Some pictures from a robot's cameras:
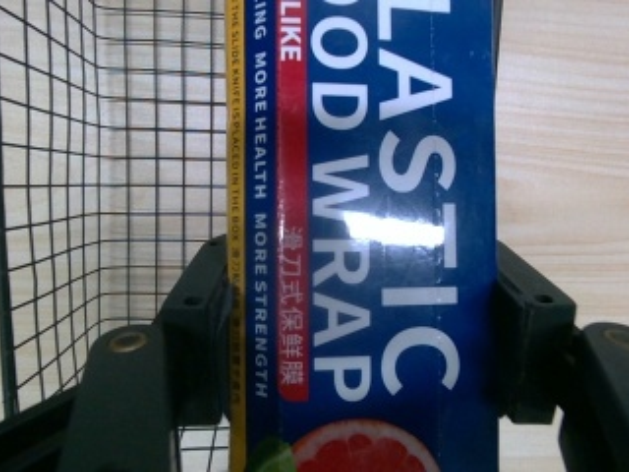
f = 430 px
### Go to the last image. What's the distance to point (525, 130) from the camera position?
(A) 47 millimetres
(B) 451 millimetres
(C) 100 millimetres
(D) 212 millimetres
D

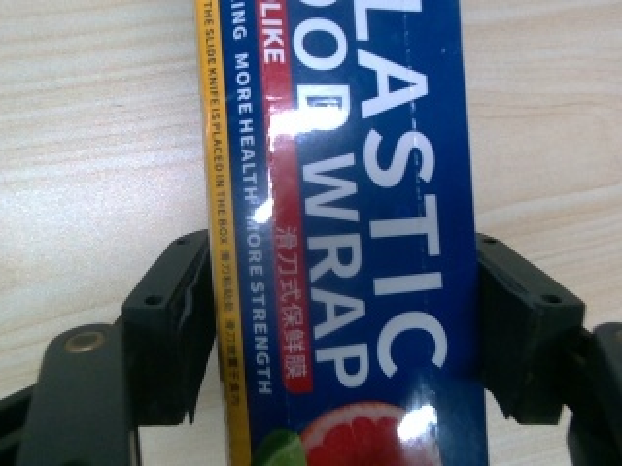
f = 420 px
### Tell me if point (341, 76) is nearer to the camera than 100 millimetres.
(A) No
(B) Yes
B

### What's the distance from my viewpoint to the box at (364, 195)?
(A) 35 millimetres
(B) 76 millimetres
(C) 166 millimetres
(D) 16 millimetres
B

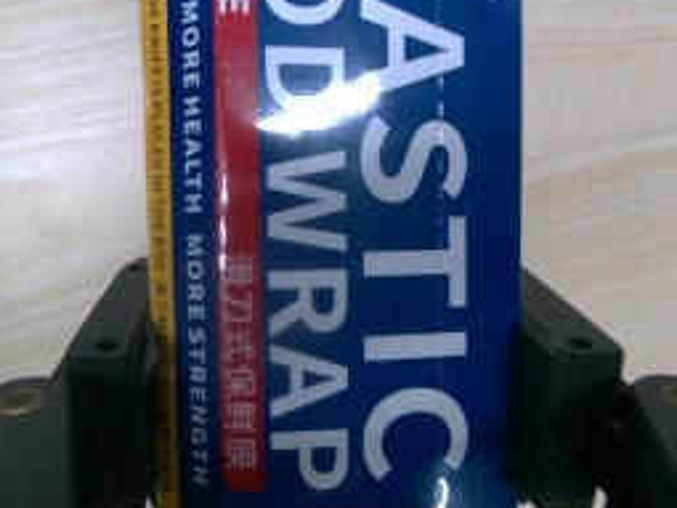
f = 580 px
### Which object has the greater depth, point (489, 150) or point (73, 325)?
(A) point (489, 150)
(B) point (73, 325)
B

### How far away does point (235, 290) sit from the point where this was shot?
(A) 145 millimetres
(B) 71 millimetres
B

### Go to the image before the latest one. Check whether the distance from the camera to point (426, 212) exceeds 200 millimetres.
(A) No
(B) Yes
A

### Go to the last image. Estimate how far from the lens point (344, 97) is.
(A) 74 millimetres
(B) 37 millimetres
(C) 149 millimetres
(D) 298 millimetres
A

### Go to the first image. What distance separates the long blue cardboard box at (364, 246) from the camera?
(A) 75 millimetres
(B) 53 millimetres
A

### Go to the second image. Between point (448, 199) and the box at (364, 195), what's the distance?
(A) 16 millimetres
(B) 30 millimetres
A

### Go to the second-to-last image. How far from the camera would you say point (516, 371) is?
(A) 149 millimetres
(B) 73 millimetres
B

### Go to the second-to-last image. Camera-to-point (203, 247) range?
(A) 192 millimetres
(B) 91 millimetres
B

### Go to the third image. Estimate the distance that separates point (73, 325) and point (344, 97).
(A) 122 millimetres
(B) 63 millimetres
A

